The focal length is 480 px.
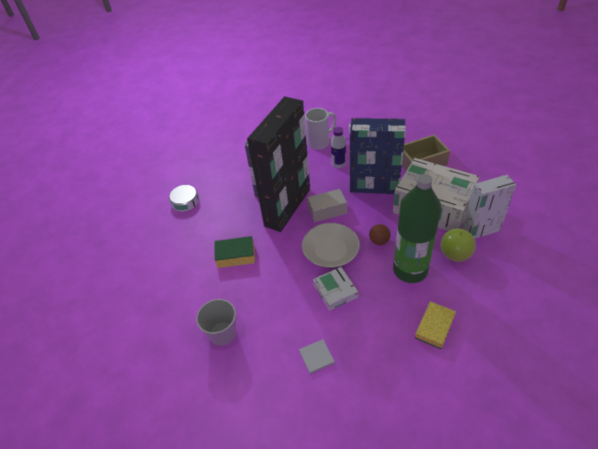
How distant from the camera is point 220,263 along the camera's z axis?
125.7cm

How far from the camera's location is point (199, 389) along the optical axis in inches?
41.38

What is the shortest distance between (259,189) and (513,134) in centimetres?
87.0

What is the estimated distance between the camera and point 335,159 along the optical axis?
1.476m

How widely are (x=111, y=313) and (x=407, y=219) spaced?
76.0cm

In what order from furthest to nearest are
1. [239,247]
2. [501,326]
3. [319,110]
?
1. [319,110]
2. [239,247]
3. [501,326]

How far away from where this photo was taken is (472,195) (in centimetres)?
119.6

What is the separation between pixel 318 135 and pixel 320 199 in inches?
10.85

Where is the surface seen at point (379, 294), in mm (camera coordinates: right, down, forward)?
(198, 172, 1181)

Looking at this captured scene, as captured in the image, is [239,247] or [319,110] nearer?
[239,247]

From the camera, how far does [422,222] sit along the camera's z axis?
3.375 ft

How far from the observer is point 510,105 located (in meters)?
1.651

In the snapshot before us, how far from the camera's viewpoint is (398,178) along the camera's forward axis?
1359mm

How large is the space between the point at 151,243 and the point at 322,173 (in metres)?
0.552

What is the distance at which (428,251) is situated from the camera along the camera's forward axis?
1.114 meters

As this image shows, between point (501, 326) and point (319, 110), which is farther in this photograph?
point (319, 110)

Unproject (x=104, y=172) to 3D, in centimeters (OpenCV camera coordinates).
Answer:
(-64.1, -17.1, 157.6)

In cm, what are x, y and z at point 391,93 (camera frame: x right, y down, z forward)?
(33.6, -47.5, 175.2)

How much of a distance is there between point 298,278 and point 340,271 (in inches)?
4.36

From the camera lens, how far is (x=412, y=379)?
1.032 m

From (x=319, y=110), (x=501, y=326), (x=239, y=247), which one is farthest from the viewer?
(x=319, y=110)

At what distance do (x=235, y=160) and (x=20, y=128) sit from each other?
2.862 feet
